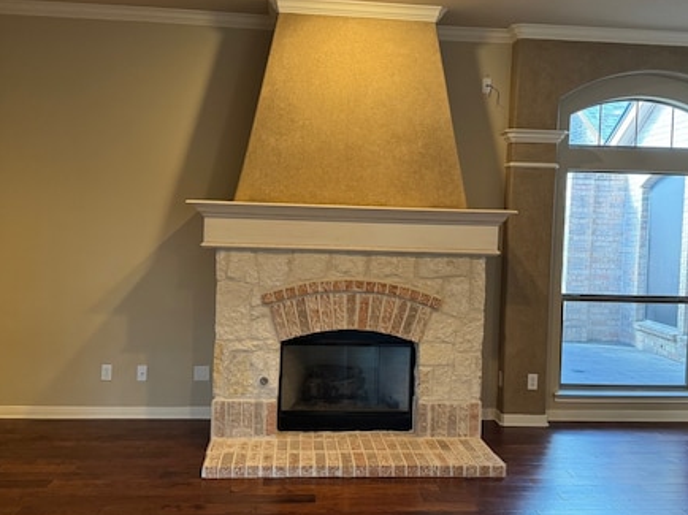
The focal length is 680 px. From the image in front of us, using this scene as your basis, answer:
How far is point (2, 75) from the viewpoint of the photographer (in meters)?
4.49

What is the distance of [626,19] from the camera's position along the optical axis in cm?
442

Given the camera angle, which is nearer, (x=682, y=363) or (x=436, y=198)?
(x=436, y=198)

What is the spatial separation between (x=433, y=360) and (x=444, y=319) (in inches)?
10.5

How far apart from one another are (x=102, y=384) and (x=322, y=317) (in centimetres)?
169

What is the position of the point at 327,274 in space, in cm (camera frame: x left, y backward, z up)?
(10, -412, -11)

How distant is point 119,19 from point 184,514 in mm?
3177

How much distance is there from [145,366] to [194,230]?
1.00m

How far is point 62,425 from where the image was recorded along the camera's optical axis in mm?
4496

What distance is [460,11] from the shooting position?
434 cm

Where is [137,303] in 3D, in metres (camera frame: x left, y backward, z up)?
(1.42, -4.65, -0.31)

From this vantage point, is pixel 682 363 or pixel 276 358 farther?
pixel 682 363

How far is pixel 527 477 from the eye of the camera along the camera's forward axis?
3786 mm

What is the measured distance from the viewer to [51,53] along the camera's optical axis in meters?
4.51

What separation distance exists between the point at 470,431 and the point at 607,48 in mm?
2806

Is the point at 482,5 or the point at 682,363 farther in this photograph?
the point at 682,363

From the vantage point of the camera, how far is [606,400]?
196 inches

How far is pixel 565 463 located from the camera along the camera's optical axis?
4.03 meters

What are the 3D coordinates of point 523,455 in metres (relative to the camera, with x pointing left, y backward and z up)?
(-1.11, -4.15, -1.22)

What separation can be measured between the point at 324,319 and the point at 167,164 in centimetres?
156

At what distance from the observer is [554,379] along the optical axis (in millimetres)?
4971
